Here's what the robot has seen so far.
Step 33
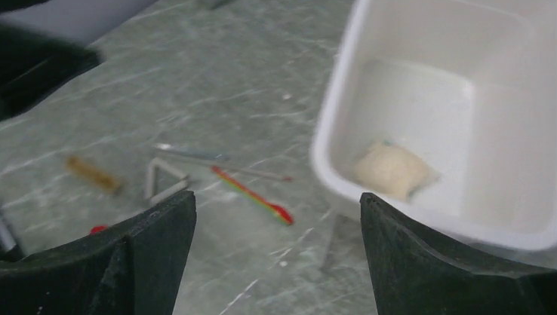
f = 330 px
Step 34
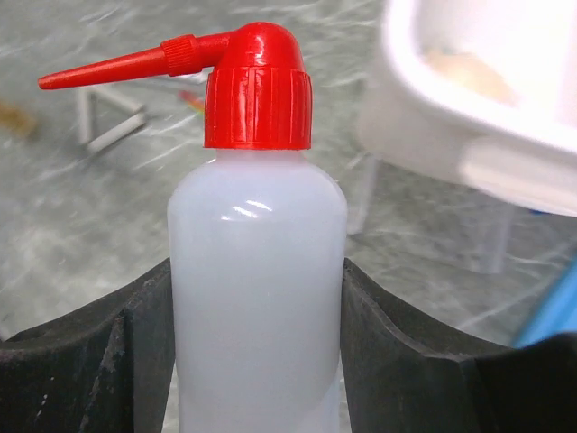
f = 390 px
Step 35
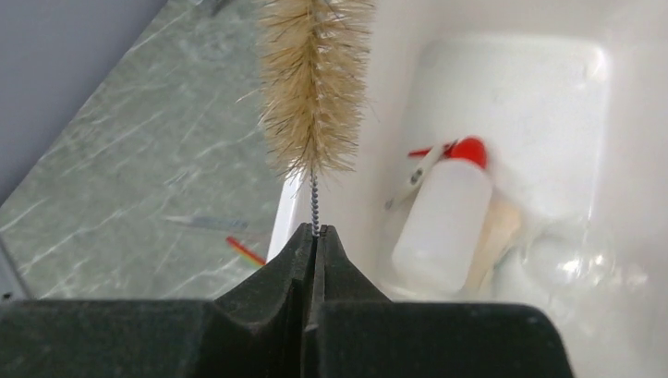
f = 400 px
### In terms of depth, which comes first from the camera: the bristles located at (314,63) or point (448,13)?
The bristles located at (314,63).

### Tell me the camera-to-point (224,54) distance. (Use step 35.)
0.528 m.

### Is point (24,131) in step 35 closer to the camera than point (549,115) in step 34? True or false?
False.

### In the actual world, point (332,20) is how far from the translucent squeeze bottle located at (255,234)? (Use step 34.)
0.355 m.

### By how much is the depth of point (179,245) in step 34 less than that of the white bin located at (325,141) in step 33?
0.190 m.

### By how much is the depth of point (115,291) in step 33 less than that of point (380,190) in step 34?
0.295 m.

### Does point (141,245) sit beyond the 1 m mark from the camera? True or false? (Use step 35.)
False.

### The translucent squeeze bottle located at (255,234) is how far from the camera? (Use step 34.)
0.109 m.

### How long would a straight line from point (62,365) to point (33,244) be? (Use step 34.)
0.350 m.

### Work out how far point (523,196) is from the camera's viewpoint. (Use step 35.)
0.371 m.

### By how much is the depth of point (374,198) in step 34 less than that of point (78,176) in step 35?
0.192 m.

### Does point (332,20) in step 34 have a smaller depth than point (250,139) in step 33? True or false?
True.

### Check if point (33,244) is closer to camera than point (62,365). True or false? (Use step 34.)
False.

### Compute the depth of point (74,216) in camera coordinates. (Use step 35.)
0.555 m.

